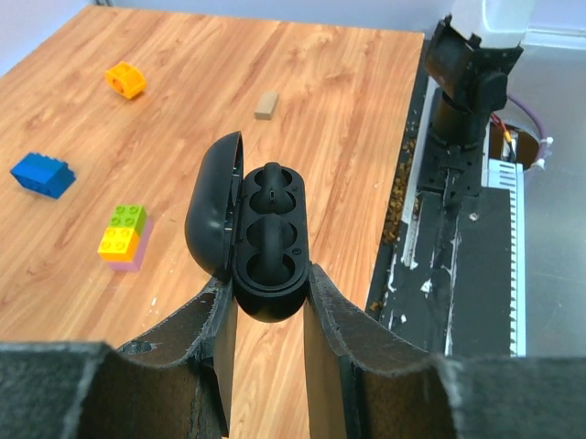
**So how far is pixel (425, 91) from pixel (542, 141) (millimetres)? Roughly is fine.**
Around 174mm

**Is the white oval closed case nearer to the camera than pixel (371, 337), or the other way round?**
I don't see any white oval closed case in this image.

**Point to an open black charging case, then give the depth in millimetres.**
(270, 240), 122mm

